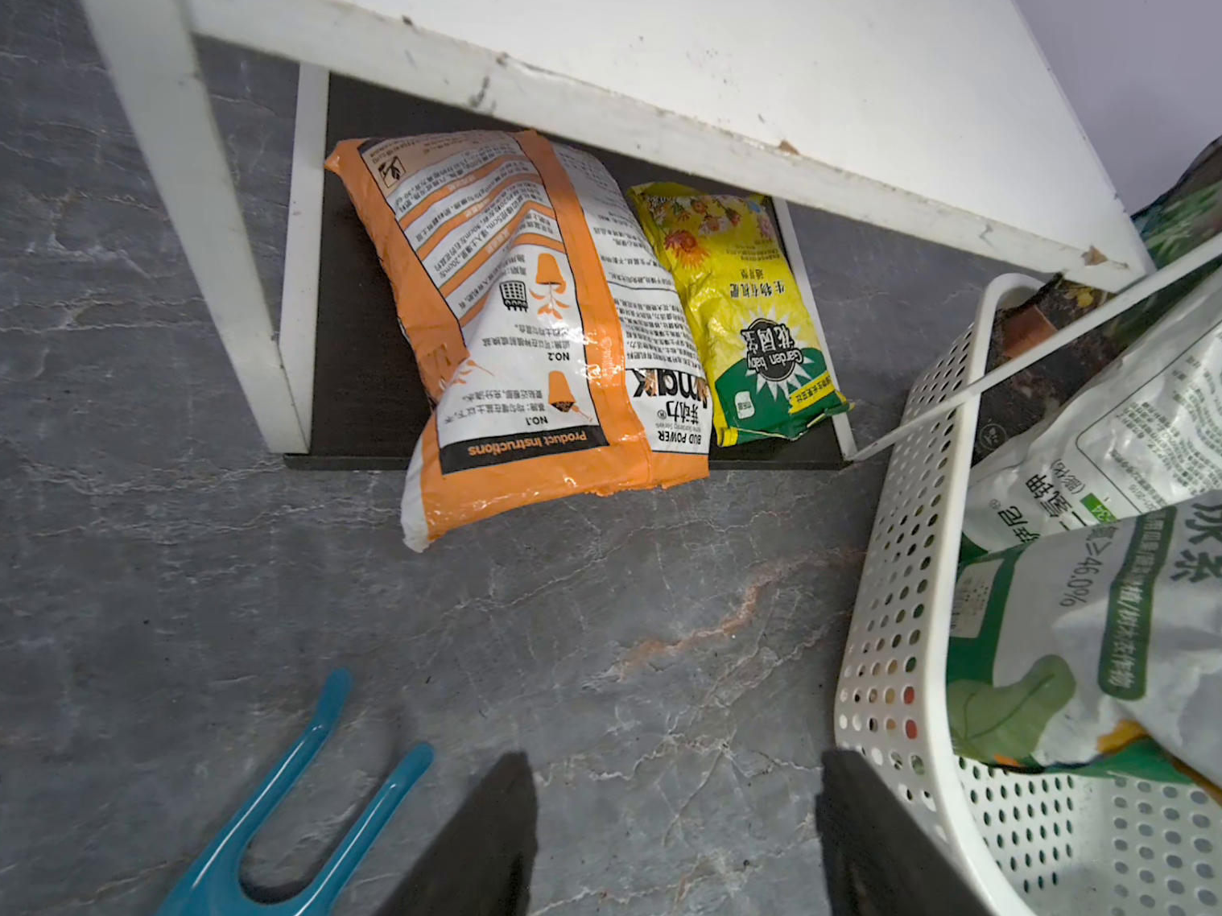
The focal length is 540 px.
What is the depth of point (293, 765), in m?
0.18
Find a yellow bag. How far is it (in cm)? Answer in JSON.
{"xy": [711, 235], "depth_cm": 29.1}
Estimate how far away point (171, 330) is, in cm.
21.2
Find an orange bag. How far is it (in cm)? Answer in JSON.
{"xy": [539, 306], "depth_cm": 19.7}
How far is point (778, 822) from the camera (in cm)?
24.7
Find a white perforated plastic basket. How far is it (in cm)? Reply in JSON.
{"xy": [1113, 869], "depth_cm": 30.3}
